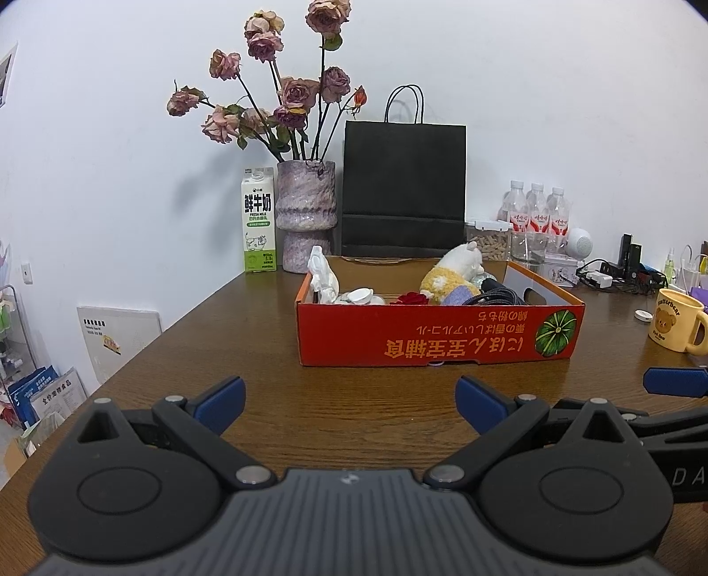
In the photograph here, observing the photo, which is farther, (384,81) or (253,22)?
(384,81)

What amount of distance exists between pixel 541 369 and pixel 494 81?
70.1 centimetres

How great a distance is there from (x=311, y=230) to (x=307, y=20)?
41.5 cm

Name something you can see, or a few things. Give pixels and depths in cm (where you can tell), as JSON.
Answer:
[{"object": "white round lid", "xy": [360, 296]}, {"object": "black paper bag", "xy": [402, 186], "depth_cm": 63.8}, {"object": "red cardboard box", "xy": [433, 339], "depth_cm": 32.4}, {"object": "plush toy", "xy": [451, 275], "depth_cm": 45.6}, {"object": "milk carton", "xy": [259, 219], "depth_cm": 69.1}, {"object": "yellow bear mug", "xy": [677, 326]}]

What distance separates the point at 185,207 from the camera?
0.790m

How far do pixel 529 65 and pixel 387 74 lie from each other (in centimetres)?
38.2

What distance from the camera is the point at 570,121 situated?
0.641 meters

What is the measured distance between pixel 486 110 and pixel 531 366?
63.9cm

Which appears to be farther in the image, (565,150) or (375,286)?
(565,150)

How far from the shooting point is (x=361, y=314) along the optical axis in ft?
1.031

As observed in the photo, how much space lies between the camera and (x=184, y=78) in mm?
674

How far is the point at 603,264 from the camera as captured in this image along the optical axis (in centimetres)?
71.7

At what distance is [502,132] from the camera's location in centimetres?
67.7

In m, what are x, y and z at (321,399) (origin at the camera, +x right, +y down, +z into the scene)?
(-0.026, 0.092, 0.286)

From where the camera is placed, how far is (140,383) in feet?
0.950

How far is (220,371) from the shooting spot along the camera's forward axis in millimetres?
325

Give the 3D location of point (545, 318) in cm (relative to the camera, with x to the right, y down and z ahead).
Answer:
(21.3, 2.4, 31.8)

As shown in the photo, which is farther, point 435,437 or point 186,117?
point 186,117
